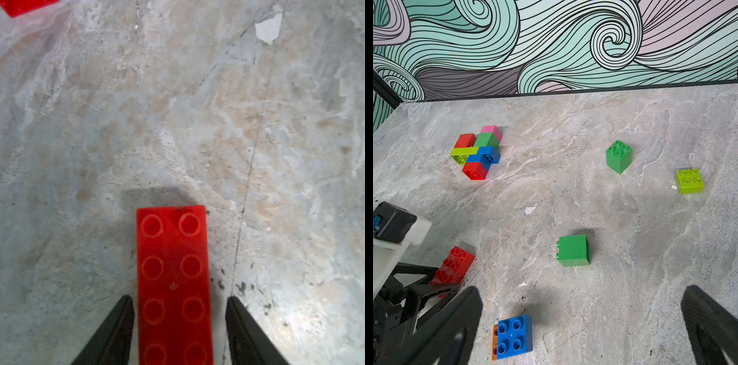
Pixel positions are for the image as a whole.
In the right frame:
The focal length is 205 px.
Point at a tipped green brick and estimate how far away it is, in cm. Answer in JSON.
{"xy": [573, 250], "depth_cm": 28.3}
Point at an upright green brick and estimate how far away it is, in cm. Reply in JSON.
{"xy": [618, 156], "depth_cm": 34.7}
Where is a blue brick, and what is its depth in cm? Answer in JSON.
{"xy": [515, 336], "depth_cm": 22.2}
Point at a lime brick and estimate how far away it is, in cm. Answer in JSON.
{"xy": [689, 180], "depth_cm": 32.2}
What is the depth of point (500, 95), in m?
0.623
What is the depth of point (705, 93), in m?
0.450
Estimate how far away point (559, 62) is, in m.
0.522
